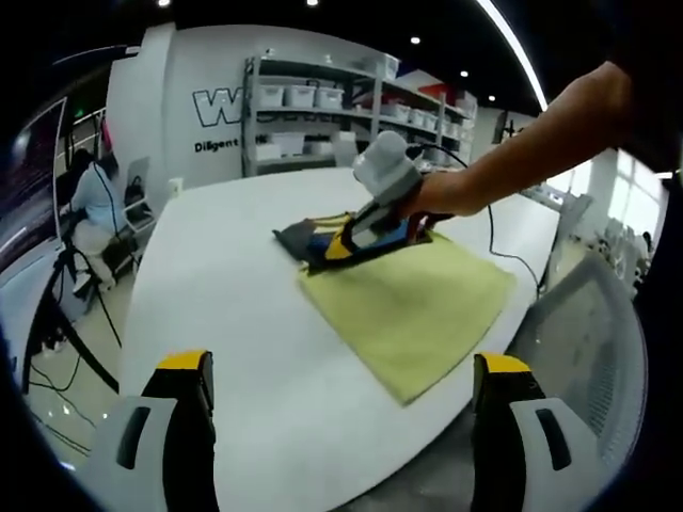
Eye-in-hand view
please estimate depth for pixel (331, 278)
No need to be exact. 35 centimetres
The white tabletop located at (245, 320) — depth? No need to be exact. 26 centimetres
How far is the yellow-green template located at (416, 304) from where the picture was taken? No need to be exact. 31 centimetres
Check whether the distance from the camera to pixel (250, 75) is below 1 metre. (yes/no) No
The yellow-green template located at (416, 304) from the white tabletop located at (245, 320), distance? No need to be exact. 23 centimetres
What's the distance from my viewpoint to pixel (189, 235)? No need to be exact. 45 centimetres
